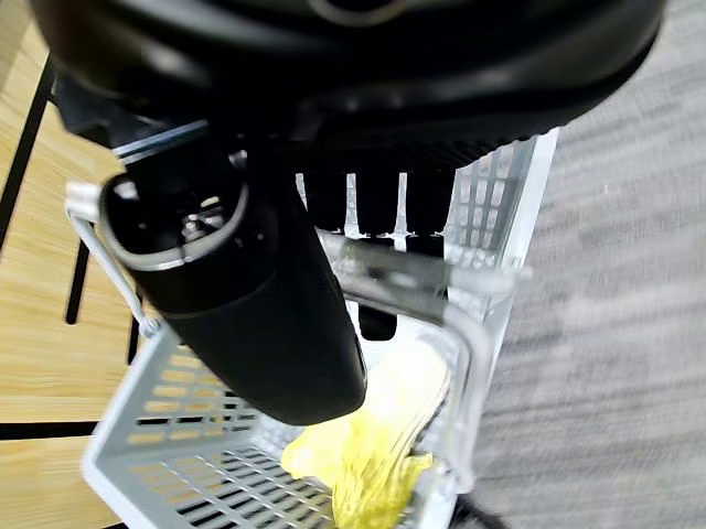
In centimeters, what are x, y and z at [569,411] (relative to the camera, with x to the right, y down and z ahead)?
(33.9, 21.2, 51.4)

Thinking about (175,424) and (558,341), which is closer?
(175,424)

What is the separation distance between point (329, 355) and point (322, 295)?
0.051ft

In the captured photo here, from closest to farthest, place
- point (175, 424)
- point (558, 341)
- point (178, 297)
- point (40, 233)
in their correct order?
1. point (178, 297)
2. point (175, 424)
3. point (40, 233)
4. point (558, 341)

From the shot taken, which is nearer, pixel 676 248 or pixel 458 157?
pixel 458 157

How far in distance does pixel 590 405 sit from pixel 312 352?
604 mm

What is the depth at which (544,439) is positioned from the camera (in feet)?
1.683

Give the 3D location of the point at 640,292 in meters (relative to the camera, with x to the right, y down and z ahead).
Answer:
(0.465, 0.028, 0.531)

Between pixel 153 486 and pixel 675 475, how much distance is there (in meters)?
0.643

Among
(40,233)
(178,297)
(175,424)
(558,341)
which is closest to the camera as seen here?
(178,297)

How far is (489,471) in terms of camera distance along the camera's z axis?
523 mm

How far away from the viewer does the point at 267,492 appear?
28.4 centimetres

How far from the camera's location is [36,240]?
404 mm

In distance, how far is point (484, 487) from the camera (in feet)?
1.698

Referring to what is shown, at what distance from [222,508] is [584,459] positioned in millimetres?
511

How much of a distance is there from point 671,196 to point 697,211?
0.143ft

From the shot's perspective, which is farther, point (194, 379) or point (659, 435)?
point (659, 435)

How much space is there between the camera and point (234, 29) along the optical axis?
40 mm

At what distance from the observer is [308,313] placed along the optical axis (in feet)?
0.215

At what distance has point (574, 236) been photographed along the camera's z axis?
1.947 ft

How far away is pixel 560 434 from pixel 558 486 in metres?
0.072

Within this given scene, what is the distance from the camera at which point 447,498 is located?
0.226m

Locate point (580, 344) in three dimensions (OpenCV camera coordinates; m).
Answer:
(0.372, 0.112, 0.537)
